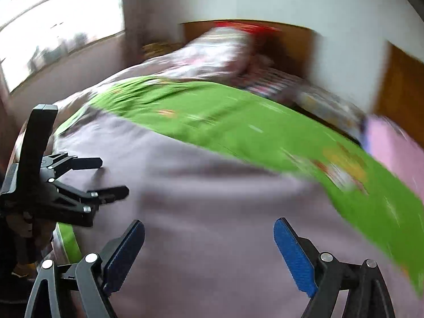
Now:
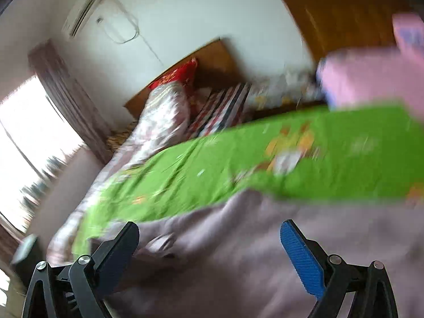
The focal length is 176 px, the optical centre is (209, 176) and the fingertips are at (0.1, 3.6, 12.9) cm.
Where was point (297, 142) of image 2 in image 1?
[354, 170]
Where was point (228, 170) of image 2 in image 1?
[285, 145]
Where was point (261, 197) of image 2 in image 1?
[320, 195]
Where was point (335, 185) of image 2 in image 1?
[371, 227]
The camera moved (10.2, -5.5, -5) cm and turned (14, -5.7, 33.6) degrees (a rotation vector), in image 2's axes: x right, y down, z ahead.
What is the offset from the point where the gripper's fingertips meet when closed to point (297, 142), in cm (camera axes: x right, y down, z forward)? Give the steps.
In image 1: (354, 170)
Lens distortion: too large to triangulate
Depth ≈ 30.2 cm
Right of the camera ≈ 16.8 cm
Down from the camera ≈ -6.4 cm
Offset = (right, down, depth) − fingertips = (16.8, -6.4, 30.2) − (0.1, 3.6, 12.9) = (16.7, -10.0, 17.3) cm
If I closed now, would that point be between the fingertips? no
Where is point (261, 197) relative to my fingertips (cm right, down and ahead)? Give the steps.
In image 1: (320, 195)
Lens distortion: too large to triangulate
Depth ≈ 25.1 cm
Right of the camera ≈ 7.6 cm
Down from the camera ≈ 3.2 cm
Offset = (right, down, depth) − fingertips = (7.6, 3.2, 25.1) − (0.1, 3.6, 12.9) = (7.5, -0.4, 12.2) cm
If I closed now, would that point be between the fingertips? no
